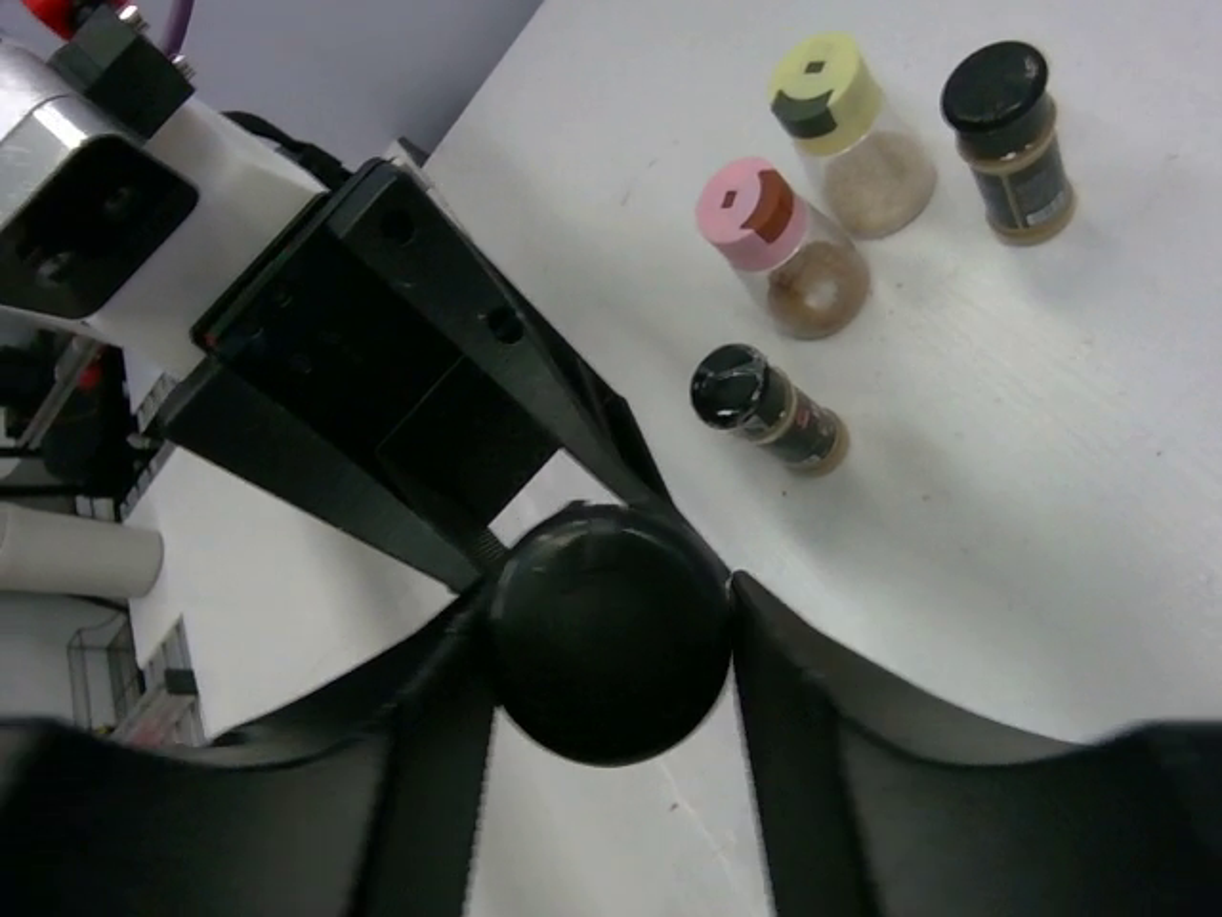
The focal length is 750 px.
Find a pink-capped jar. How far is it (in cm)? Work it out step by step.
Location: (799, 266)
Opposite edges: (743, 279), (822, 215)
Size in pixels = √((822 − 743)² + (279 − 215)²) = 102 px
Physical size ≈ 5.0 cm
Depth = focal length × physical size ÷ size in pixels = 750 × 5.0 ÷ 102 = 36.8 cm
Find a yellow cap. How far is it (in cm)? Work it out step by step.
Location: (825, 94)
Opposite edges: (798, 46), (849, 144)
Size in pixels = √((849 − 798)² + (144 − 46)²) = 110 px
Physical size ≈ 5.3 cm
Depth = focal length × physical size ÷ size in pixels = 750 × 5.3 ÷ 110 = 36.1 cm
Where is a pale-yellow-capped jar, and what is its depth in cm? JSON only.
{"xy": [871, 170], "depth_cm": 38.3}
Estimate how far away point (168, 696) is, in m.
0.77
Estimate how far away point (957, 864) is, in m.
0.05
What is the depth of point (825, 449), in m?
0.40
